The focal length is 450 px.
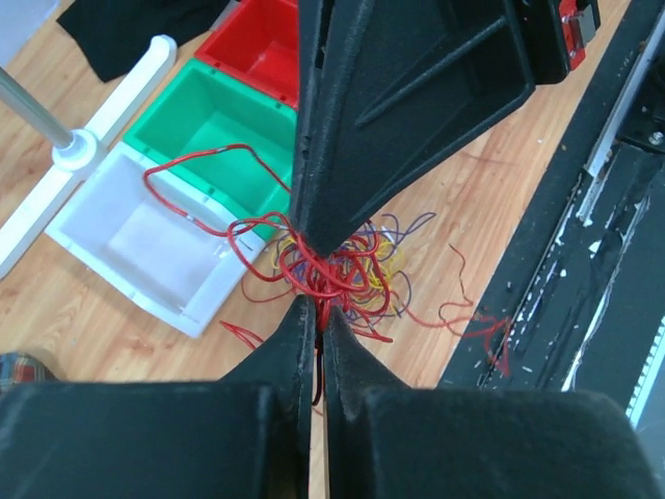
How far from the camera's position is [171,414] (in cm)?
3.3

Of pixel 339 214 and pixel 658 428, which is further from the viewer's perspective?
pixel 658 428

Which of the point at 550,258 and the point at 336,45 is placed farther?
the point at 550,258

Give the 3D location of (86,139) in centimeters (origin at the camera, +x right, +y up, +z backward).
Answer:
(-29.4, 13.1, -52.7)

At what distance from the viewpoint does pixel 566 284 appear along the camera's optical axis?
452 millimetres

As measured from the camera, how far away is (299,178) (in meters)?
0.124

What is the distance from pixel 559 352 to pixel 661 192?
0.204m

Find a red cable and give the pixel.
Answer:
[322,280]

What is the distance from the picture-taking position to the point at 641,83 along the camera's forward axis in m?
0.508

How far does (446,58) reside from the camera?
12.0cm

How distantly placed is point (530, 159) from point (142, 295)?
427mm

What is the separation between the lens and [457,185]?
19.53 inches

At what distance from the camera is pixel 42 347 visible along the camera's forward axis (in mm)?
481

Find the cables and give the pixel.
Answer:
[372, 272]

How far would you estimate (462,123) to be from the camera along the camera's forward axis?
0.438 feet

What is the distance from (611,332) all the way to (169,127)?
1.657 feet

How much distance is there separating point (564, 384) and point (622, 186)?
22.0cm

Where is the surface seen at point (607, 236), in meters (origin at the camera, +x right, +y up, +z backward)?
(0.281, 0.013, -0.462)

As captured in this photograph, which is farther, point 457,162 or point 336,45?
point 457,162
